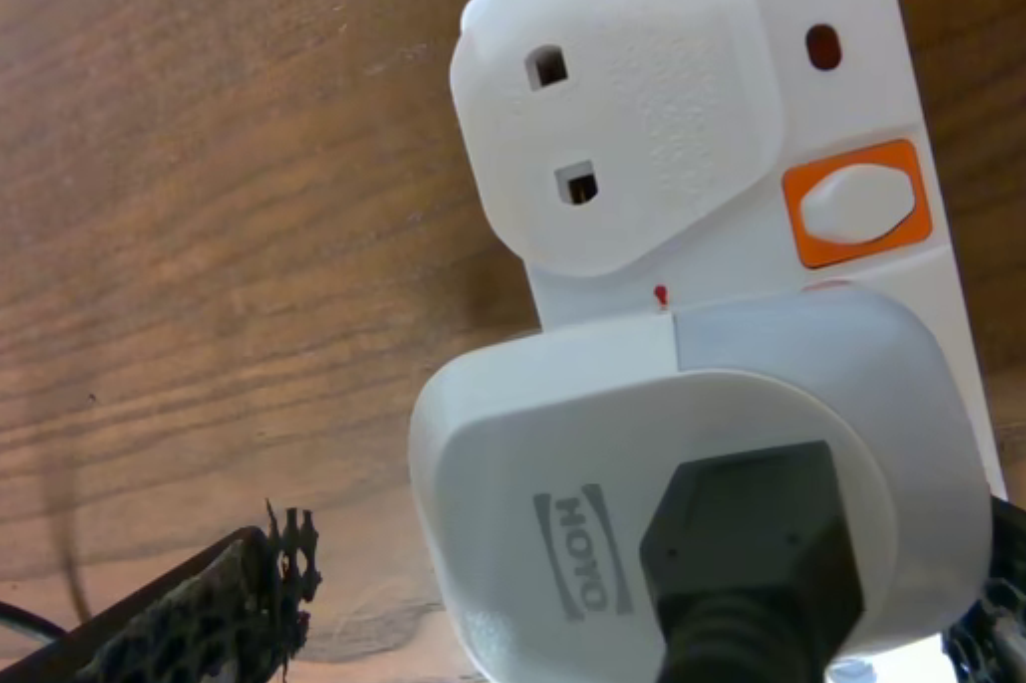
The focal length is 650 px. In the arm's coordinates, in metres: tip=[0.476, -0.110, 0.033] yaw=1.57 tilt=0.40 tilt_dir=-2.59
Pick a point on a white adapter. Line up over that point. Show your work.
White adapter: pixel (686, 492)
Going straight down, the gripper lands at: (578, 564)
Offset right in the image ≈ 0.017 m
Offset up in the image ≈ 0.022 m
Image right, in the arm's axes = (cos(yaw), sin(yaw)) = (cos(1.57), sin(1.57)) = (0.001, 1.000)
Image up, in the arm's axes = (-sin(yaw), cos(yaw)) = (-1.000, 0.001)
Move = offset right * image right + offset up * image up = 0.017 * (0.001, 1.000) + 0.022 * (-1.000, 0.001) = (-0.022, 0.017) m
Goal = tip + move = (0.476, -0.110) + (-0.022, 0.017) = (0.454, -0.093) m
Distance to move = sqrt((-0.022)^2 + 0.017^2) = 0.028 m
Lined up to begin with (within 0.02 m)? 0.028 >= 0.02, so no
